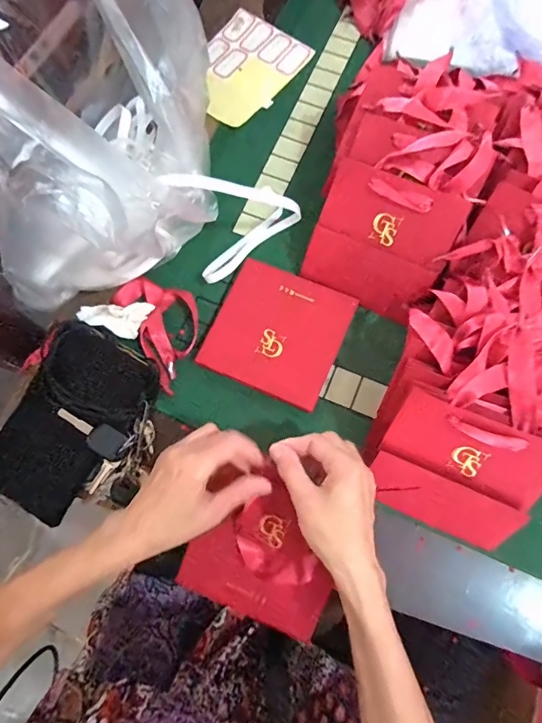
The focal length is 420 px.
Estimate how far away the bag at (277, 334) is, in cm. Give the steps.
Edge pixels: (220, 307), (335, 357)
Physical size: about 14.3 cm
Size in pixels = sqrt((335 - 220)^2 + (357 - 307)^2) = 125 px
Depth = focal length * physical size / size in pixels = 420 * 14.3 / 125 = 48.0 cm
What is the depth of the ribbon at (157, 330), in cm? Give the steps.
Edge pixels: (113, 294), (172, 394)
Physical size: about 13.3 cm
Size in pixels = sqrt((172 - 113)^2 + (394 - 294)^2) = 116 px
Depth = focal length * physical size / size in pixels = 420 * 13.3 / 116 = 48.2 cm
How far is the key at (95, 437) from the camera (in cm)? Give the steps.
Edge pixels: (57, 412), (122, 452)
Physical size: about 7.9 cm
Size in pixels = sqrt((122 - 57)^2 + (452 - 412)^2) = 76 px
Depth = focal length * physical size / size in pixels = 420 * 7.9 / 76 = 43.7 cm
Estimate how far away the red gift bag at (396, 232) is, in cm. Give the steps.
Edge pixels: (411, 181), (362, 306)
Physical size: about 14.5 cm
Size in pixels = sqrt((411 - 362)^2 + (306 - 181)^2) = 134 px
Depth = focal length * physical size / size in pixels = 420 * 14.5 / 134 = 45.4 cm
